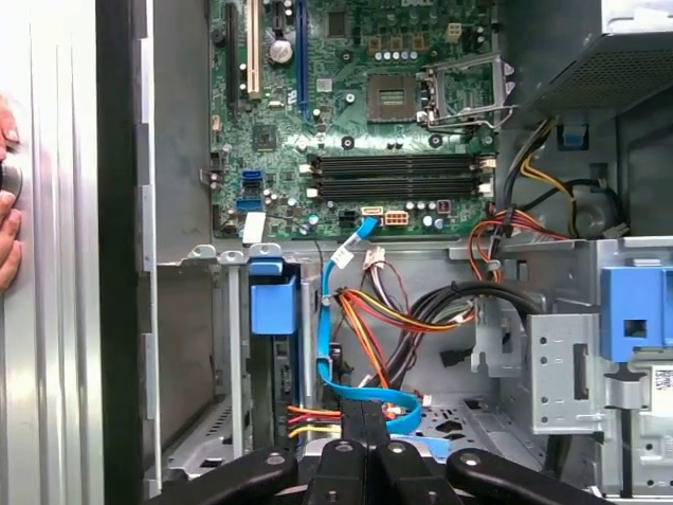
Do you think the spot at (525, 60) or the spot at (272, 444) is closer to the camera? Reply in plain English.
The closer one is the spot at (272, 444).
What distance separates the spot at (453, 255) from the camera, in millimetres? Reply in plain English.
Roughly 361 millimetres.
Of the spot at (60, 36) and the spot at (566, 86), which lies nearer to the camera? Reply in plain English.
The spot at (566, 86) is in front.
